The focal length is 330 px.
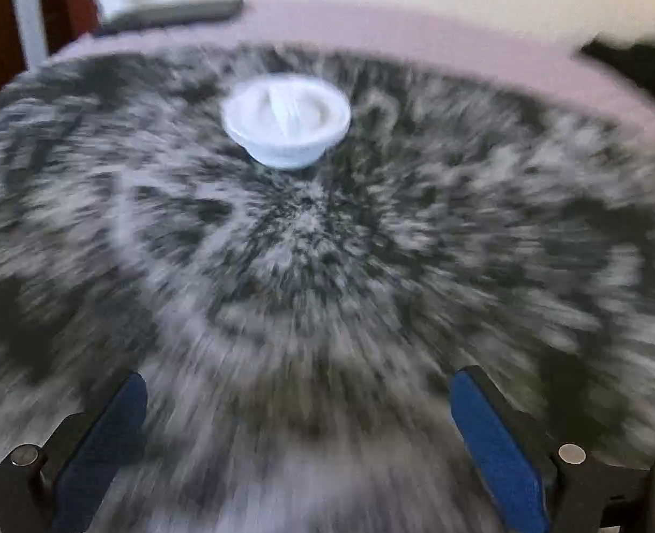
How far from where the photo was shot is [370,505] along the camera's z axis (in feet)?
0.384

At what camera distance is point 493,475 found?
75mm

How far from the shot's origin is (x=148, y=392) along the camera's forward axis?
13.5cm

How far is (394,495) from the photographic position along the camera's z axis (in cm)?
12.1

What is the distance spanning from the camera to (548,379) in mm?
157

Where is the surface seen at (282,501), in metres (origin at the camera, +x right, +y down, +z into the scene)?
(-0.016, 0.100, 0.115)

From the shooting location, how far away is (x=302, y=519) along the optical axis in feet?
0.362

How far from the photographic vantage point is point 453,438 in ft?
0.458

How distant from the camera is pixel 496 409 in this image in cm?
8.3

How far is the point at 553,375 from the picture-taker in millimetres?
159
